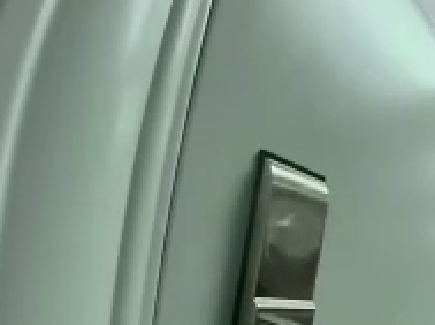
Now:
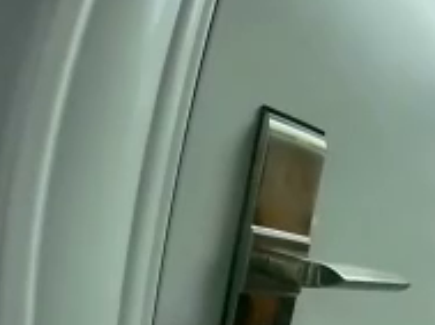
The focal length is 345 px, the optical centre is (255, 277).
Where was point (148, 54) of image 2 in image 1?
[128, 81]
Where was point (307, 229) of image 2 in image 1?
[311, 288]
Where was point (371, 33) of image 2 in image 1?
[365, 56]
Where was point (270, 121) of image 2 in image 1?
[271, 167]
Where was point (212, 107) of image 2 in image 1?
[205, 148]
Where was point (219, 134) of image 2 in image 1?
[214, 180]
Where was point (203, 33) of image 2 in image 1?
[193, 54]
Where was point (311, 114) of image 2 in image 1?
[311, 158]
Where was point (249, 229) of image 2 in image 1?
[252, 294]
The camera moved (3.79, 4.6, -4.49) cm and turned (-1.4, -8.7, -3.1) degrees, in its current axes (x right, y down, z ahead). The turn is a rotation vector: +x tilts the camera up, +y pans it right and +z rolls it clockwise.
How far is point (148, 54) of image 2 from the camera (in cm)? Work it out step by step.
In image 1: (128, 81)
Lens distortion: too large to triangulate
Depth ≈ 20.5 cm
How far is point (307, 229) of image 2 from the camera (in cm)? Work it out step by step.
In image 1: (311, 288)
Lens distortion: small
Corrected for the turn = (311, 288) rotated by (1.4, 8.7, 3.1) degrees = (366, 284)
Parallax in x = 366 - 307 = 59 px
Pixels from centre = 366 - 255 = 111 px
Depth = (focal length · move right - pixels from centre · move ahead) / parallax = (345 · 3.79 - 111 · (-4.49)) / 59 = (1307.55 - (-498.39)) / 59 = 1805.94 / 59 = 30.6 cm
